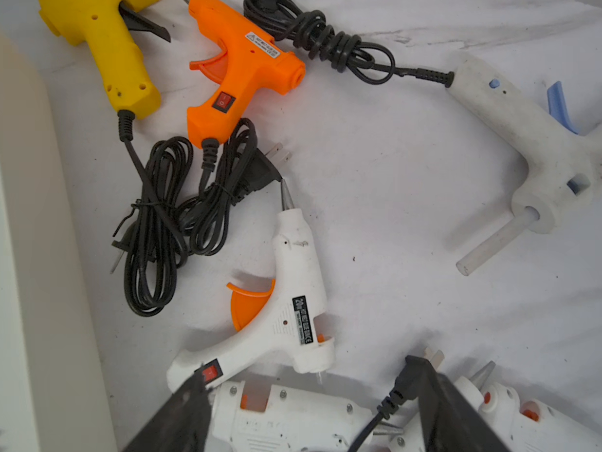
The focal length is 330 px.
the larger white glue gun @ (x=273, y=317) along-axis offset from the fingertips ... 101 mm.
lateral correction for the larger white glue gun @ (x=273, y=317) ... Left.
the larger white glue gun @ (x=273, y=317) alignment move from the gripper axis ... 32 mm left, then 72 mm down.
